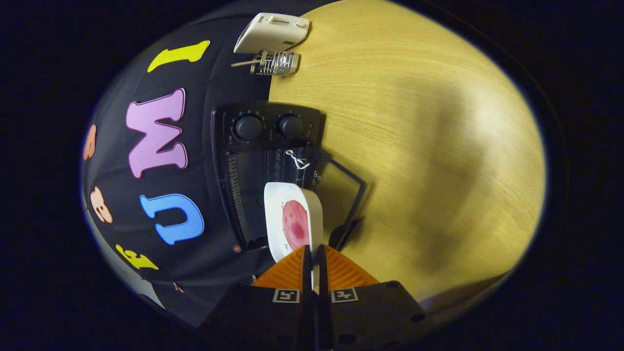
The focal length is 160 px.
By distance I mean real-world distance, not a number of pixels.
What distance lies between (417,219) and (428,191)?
0.049 metres

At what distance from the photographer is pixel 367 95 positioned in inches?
7.64

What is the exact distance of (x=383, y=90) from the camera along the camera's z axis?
0.569 ft

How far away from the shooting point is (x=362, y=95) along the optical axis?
199 mm

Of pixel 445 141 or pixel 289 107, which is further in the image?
pixel 289 107

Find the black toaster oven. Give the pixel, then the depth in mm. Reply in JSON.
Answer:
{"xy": [263, 146], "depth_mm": 213}

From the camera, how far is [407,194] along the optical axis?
0.188m

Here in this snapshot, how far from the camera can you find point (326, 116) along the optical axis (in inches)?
10.08

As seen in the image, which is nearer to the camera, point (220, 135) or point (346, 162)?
point (220, 135)

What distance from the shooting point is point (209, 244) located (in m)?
0.625

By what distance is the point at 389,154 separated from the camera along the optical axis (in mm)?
197

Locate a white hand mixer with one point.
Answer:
(272, 31)

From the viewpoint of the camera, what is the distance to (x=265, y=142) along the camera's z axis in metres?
0.212

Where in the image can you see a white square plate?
(280, 204)

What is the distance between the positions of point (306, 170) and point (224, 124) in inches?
6.53

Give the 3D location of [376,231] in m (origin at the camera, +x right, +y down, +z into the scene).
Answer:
(0.099, 0.102, 0.232)

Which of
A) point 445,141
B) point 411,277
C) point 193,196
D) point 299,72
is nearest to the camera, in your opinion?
point 445,141

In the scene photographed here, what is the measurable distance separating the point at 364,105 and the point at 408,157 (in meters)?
0.107

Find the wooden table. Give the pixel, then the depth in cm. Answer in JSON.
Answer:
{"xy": [429, 146], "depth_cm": 15.4}

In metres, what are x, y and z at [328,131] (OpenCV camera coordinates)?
(0.021, -0.092, 0.260)

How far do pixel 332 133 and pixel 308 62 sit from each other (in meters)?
0.209
